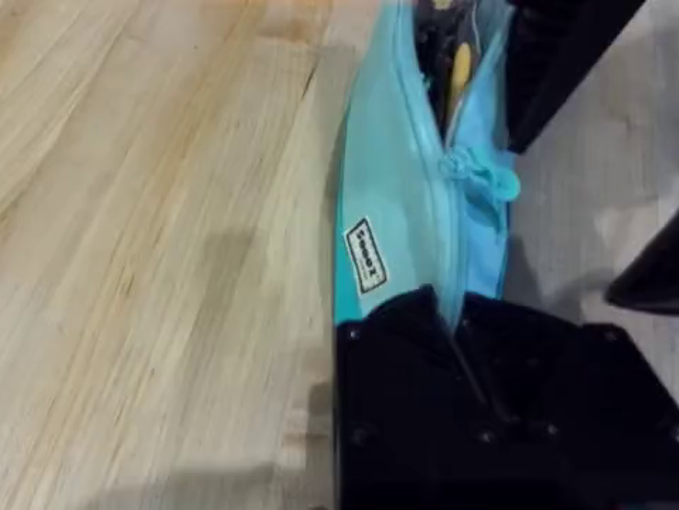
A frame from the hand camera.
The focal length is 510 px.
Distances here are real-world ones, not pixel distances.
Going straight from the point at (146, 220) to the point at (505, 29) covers two hundred eight millimetres.
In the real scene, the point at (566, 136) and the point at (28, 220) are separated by three hundred thirty millimetres, point to point.
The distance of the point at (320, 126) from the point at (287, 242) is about eighty-six millimetres.
